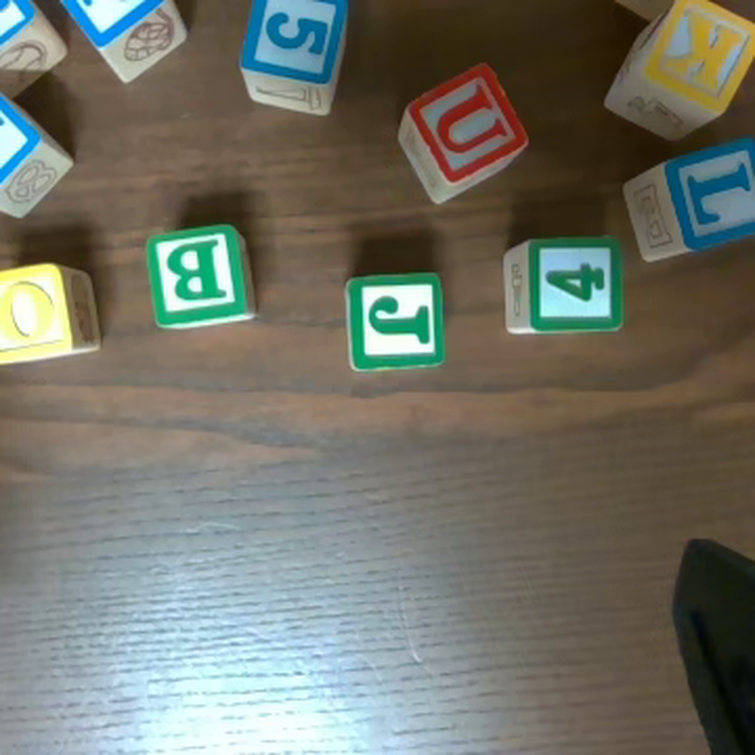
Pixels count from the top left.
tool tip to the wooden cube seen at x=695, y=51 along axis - 166 mm
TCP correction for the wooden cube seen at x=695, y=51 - 122 mm right, then 76 mm up
